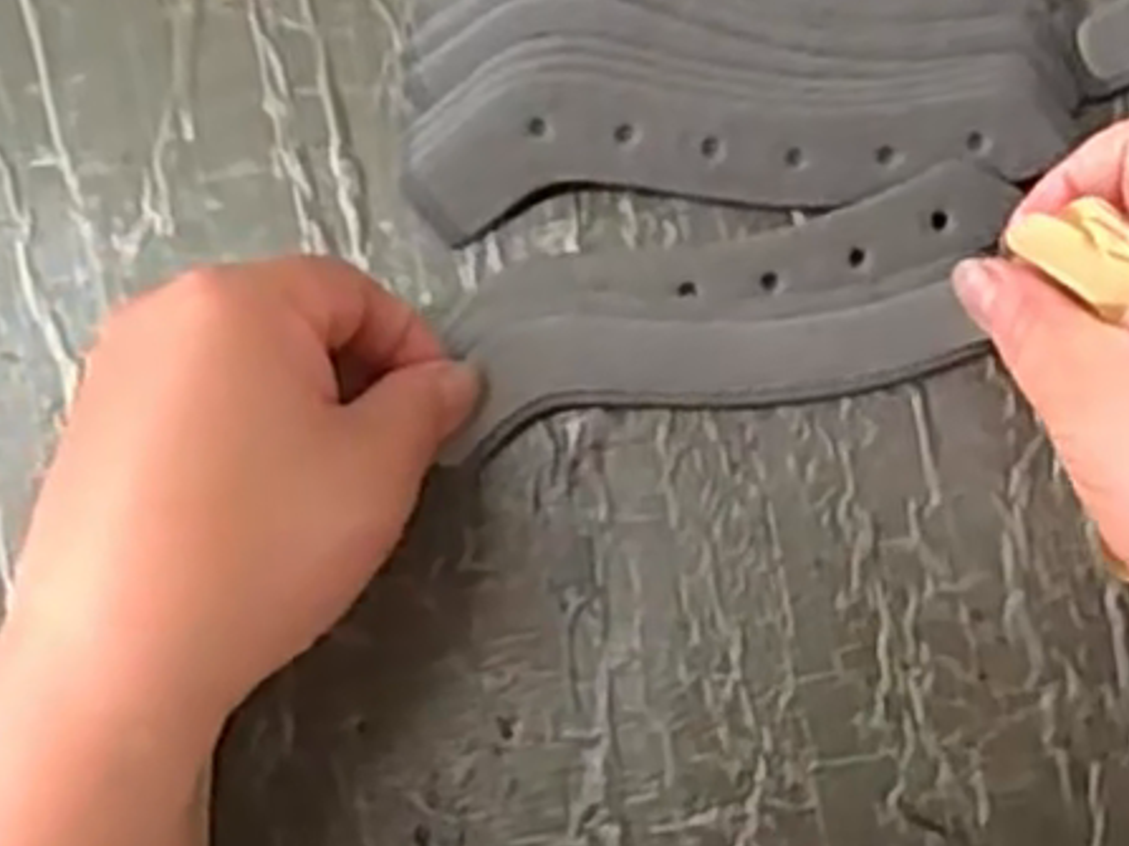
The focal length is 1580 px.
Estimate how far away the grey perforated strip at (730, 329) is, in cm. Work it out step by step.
Endpoints: (449, 333), (1019, 198)
Real span ~ 14.6 cm
Apparent span = sqrt((1019 - 449)**2 + (333 - 198)**2) = 586 px
Depth = focal length * real span / apparent span = 1580 * 14.6 / 586 = 39.4 cm
